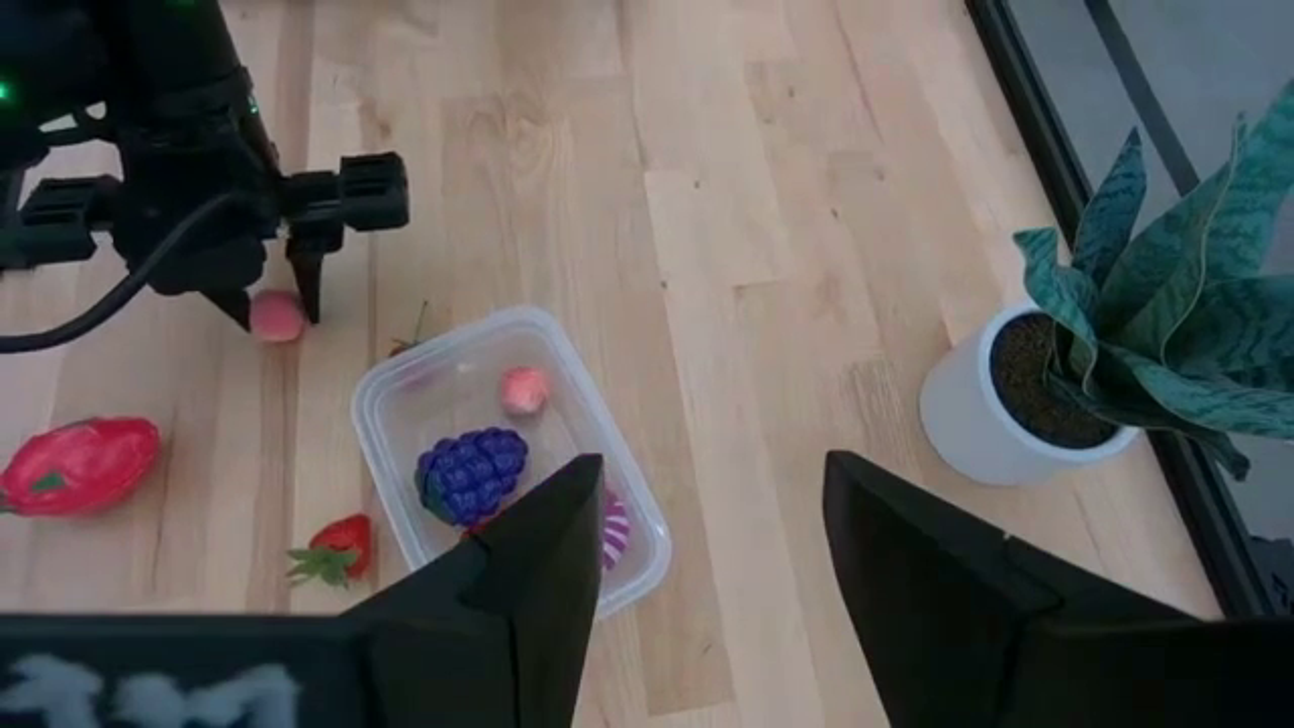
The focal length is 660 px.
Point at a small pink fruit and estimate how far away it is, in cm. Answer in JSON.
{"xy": [522, 391], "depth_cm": 37.9}
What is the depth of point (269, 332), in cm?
39.2
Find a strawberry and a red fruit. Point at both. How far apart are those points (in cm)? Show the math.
Strawberry: at (334, 559), depth ≈ 33.7 cm
Red fruit: at (77, 466), depth ≈ 33.4 cm
Offset in the image plane ≈ 14.1 cm
Depth offset = 33.7 - 33.4 = 0.3 cm
Total distance = sqrt(offset in the image plane^2 + depth offset^2) = sqrt(14.1^2 + 0.3^2) = 14.1 cm
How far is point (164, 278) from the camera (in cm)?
29.4
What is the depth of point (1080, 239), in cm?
29.0
